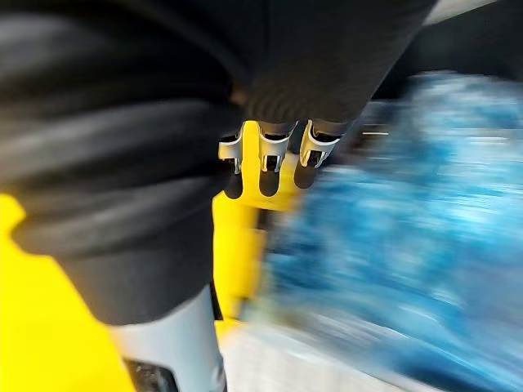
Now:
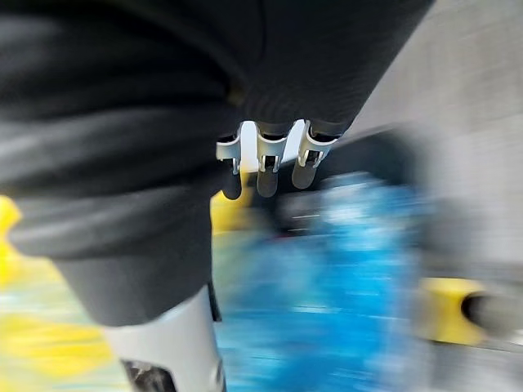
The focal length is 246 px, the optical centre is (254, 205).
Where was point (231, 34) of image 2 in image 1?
on the gripper
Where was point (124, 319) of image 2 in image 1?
on the gripper
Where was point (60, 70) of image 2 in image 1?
on the gripper
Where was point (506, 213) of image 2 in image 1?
out of view
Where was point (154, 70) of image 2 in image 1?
on the gripper
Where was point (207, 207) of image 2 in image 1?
on the gripper
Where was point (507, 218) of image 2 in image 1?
out of view
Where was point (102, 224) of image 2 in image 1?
on the gripper
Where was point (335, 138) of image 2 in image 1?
on the gripper
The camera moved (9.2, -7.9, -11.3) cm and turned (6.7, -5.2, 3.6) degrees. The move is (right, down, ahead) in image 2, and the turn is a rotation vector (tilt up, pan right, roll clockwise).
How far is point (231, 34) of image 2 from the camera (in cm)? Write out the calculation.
In image 1: it moves with the camera, so can't triangulate
Depth by eye ≈ 5.0 cm
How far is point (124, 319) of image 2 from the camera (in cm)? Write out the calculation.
In image 1: it moves with the camera, so can't triangulate
Depth by eye ≈ 5.2 cm
